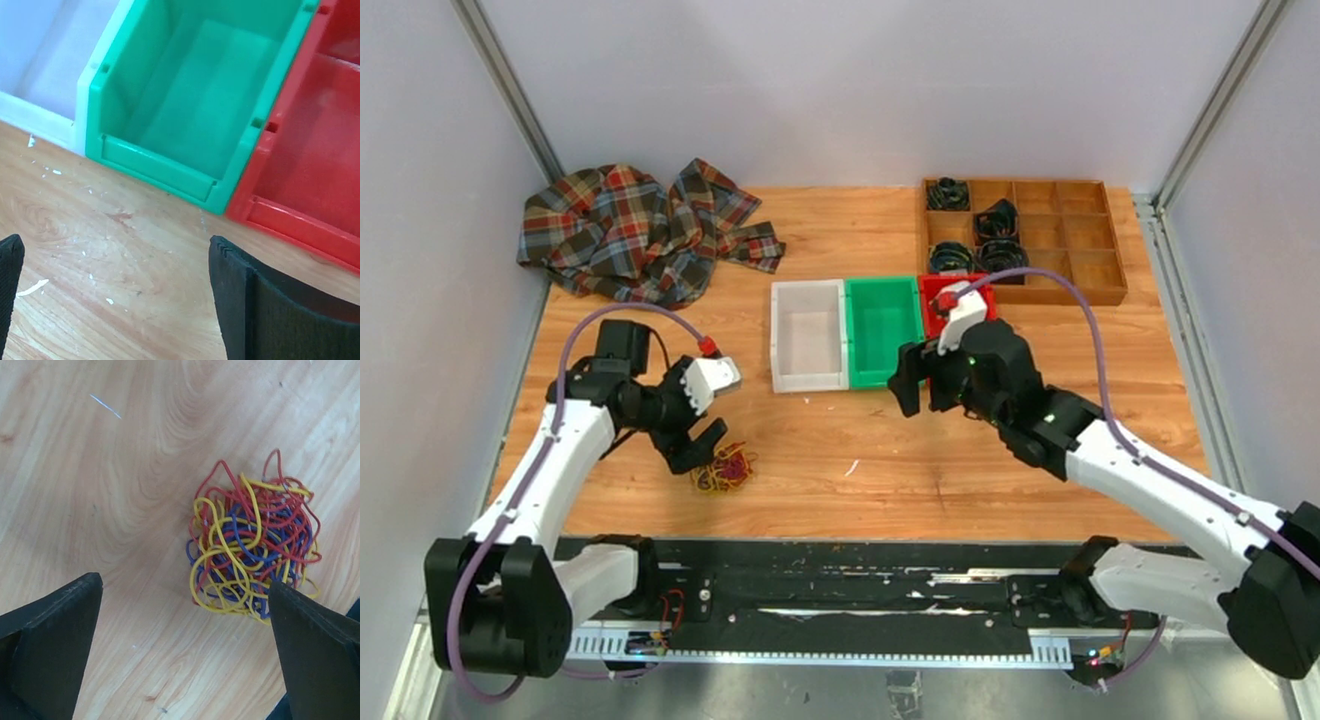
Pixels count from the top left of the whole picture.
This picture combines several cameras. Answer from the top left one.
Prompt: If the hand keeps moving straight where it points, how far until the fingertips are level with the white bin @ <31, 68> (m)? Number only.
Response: 0.249

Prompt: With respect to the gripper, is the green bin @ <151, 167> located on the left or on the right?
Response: right

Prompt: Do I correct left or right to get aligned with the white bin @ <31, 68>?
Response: left

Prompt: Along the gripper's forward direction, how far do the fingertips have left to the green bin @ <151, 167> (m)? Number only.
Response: 0.115

